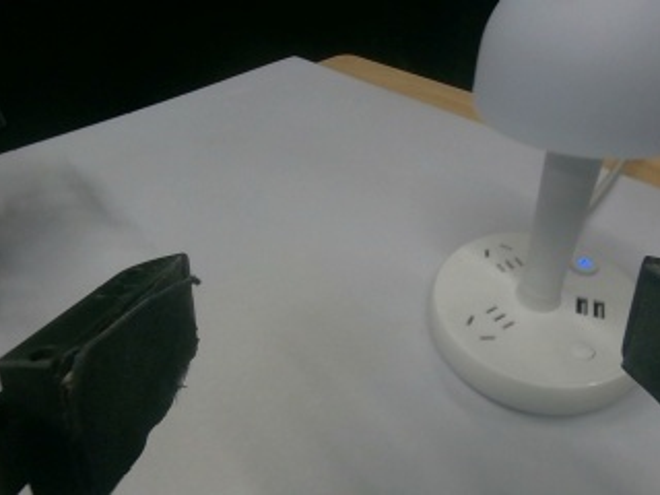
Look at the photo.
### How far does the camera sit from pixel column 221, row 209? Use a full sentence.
The z-distance from the camera to pixel column 221, row 209 is 388 millimeters.

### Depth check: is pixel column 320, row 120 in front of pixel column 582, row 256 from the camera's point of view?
no

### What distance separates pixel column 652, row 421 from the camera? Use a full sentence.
Pixel column 652, row 421 lies at roughly 211 millimeters from the camera.

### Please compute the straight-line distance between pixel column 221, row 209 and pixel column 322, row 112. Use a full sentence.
A straight line from pixel column 221, row 209 to pixel column 322, row 112 would be 192 millimeters long.

